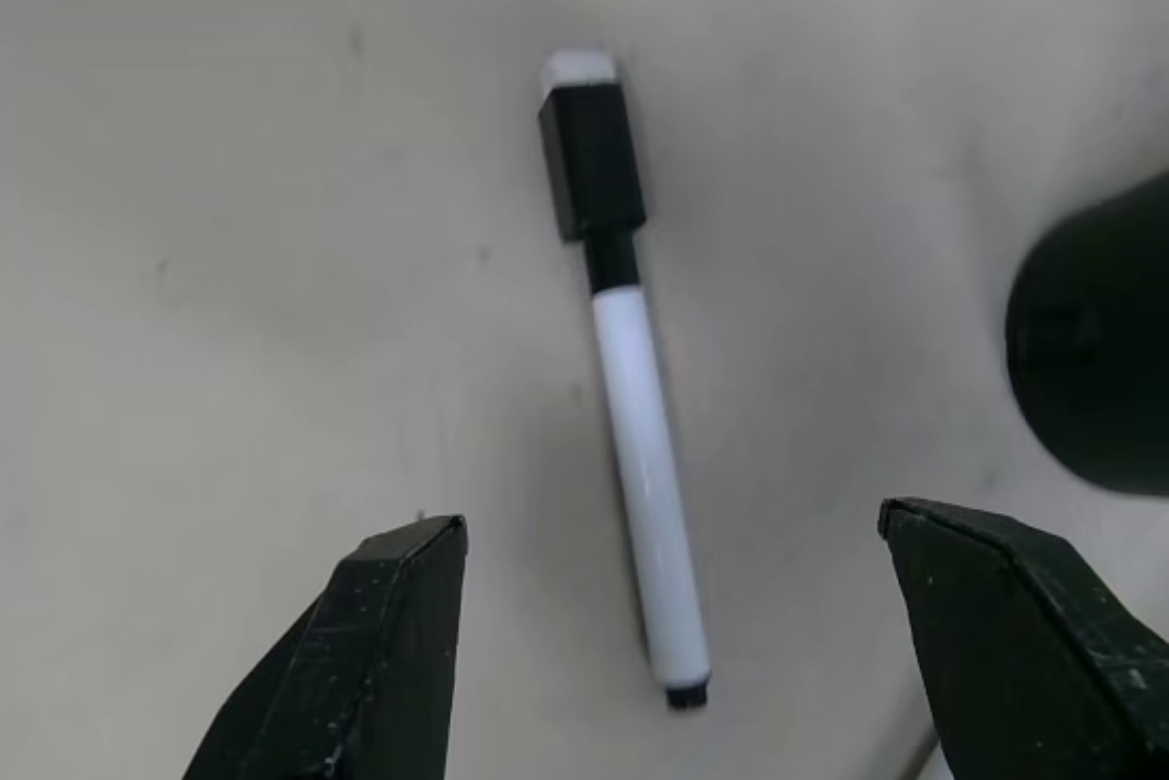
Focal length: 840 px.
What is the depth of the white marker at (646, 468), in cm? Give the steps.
Physical size ≈ 13.0 cm
Endpoints: (571, 51), (689, 707)
Size in the image = √((689 - 571)² + (707 - 51)²) = 667 px
Distance = focal length × physical size / size in the image = 840 × 13.0 / 667 = 16.4 cm
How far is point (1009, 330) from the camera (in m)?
0.20
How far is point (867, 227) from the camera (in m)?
0.18
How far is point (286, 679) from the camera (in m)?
0.07
